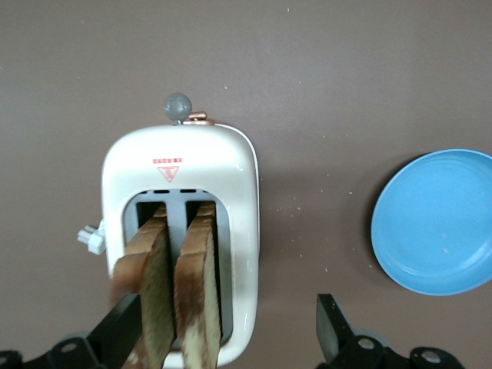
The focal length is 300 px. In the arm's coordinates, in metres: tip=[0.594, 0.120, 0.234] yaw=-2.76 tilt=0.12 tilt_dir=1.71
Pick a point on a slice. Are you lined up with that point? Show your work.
Slice: pixel (195, 286)
Going straight down, the gripper lands at: (239, 241)
Offset right in the image ~ -0.023 m
Offset up in the image ~ -0.005 m
Image right, in the arm's axes = (cos(yaw), sin(yaw)) = (cos(-2.76), sin(-2.76)) = (-0.928, -0.372)
Image up, in the arm's axes = (-sin(yaw), cos(yaw)) = (0.372, -0.928)
Move = offset right * image right + offset up * image up = -0.023 * (-0.928, -0.372) + (-0.005) * (0.372, -0.928) = (0.019, 0.013) m
Target = tip + move = (0.594, 0.120) + (0.019, 0.013) = (0.613, 0.133) m
Length of the move = sqrt(0.019**2 + 0.013**2) = 0.023 m
Lined up (within 0.02 m)? 0.023 >= 0.02, so no
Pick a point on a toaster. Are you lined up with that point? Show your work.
Toaster: pixel (194, 161)
Going straight down, the gripper lands at: (239, 241)
Offset right in the image ~ -0.033 m
Offset up in the image ~ 0.067 m
Image right, in the arm's axes = (cos(yaw), sin(yaw)) = (cos(-2.76), sin(-2.76)) = (-0.928, -0.372)
Image up, in the arm's axes = (-sin(yaw), cos(yaw)) = (0.372, -0.928)
Move = offset right * image right + offset up * image up = -0.033 * (-0.928, -0.372) + 0.067 * (0.372, -0.928) = (0.056, -0.050) m
Target = tip + move = (0.594, 0.120) + (0.056, -0.050) = (0.650, 0.070) m
Length of the move = sqrt(0.056**2 + (-0.050)**2) = 0.075 m
Lined up (within 0.02 m)? 0.075 >= 0.02, so no
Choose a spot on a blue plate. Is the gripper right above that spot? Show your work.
Blue plate: pixel (431, 227)
Going straight down, the gripper lands at: (239, 241)
Offset right in the image ~ 0.251 m
Offset up in the image ~ -0.045 m (measured parallel to the ground, though from here the point appears above the landing spot)
Image right, in the arm's axes = (cos(yaw), sin(yaw)) = (cos(-2.76), sin(-2.76)) = (-0.928, -0.372)
Image up, in the arm's axes = (-sin(yaw), cos(yaw)) = (0.372, -0.928)
Move = offset right * image right + offset up * image up = 0.251 * (-0.928, -0.372) + (-0.045) * (0.372, -0.928) = (-0.250, -0.052) m
Target = tip + move = (0.594, 0.120) + (-0.250, -0.052) = (0.344, 0.068) m
Length of the move = sqrt((-0.250)**2 + (-0.052)**2) = 0.255 m
Lined up (within 0.02 m)? 0.255 >= 0.02, so no
